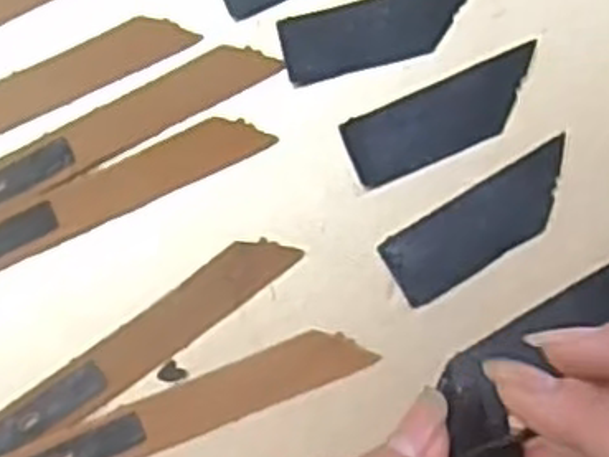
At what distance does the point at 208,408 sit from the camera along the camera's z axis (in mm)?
333

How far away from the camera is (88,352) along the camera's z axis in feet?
1.101

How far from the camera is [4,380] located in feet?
1.102

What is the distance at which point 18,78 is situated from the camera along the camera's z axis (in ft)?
1.123

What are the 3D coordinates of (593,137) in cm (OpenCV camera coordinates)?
(9.1, -2.9, 33.3)

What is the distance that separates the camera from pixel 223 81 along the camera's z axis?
0.340 meters

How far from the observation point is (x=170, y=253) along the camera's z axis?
336 millimetres

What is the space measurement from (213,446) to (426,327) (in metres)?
0.075

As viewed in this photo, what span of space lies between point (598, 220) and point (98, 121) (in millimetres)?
162

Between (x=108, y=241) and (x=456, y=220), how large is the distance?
111 mm

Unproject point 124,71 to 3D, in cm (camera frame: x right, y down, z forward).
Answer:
(-5.9, -5.1, 34.2)

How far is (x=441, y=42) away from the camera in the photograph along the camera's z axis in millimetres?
338

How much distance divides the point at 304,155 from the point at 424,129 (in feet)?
0.129

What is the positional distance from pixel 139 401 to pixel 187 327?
1.07 inches

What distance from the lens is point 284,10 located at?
1.114ft

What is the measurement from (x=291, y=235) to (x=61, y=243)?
7.3 centimetres

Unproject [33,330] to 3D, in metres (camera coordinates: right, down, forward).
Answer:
(-0.086, 0.032, 0.336)

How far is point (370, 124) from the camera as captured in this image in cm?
33.7
